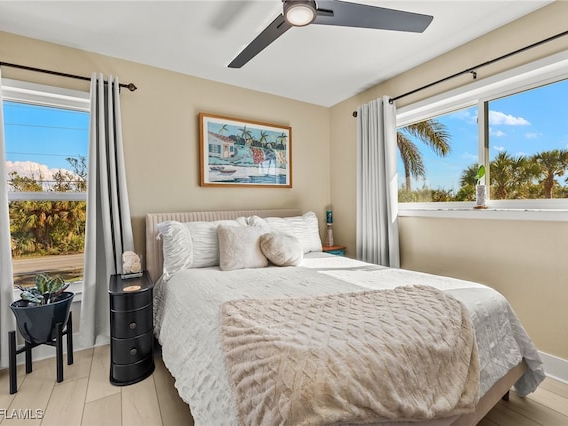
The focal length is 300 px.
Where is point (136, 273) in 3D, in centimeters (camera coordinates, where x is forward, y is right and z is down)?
(240, -117, 48)

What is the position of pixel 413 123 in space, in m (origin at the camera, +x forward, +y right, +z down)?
(3.04, 1.35, -0.93)

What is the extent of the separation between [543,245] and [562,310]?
445 millimetres

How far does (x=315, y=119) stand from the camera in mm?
3851

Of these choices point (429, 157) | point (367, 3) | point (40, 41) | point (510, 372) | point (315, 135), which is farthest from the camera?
point (315, 135)

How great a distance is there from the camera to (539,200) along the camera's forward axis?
209cm

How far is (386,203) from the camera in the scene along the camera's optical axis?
300 centimetres

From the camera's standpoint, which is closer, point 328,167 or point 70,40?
point 70,40

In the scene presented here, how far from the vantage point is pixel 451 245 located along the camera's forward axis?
256 cm

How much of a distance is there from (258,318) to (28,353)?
6.46 ft

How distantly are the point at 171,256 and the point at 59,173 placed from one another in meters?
1.22

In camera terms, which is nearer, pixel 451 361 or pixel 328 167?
pixel 451 361

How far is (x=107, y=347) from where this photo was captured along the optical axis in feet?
8.29

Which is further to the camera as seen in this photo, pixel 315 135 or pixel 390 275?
pixel 315 135

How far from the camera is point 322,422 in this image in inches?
32.9

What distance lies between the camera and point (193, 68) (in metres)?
2.85

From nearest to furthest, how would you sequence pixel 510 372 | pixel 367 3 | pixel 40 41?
1. pixel 510 372
2. pixel 367 3
3. pixel 40 41

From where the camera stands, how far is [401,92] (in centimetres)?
294

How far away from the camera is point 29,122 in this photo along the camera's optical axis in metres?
2.48

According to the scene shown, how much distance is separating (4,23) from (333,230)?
354 cm

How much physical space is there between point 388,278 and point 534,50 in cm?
189

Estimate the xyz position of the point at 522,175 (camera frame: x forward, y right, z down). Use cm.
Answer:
(223, 185, -29)

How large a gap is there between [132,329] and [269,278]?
37.9 inches
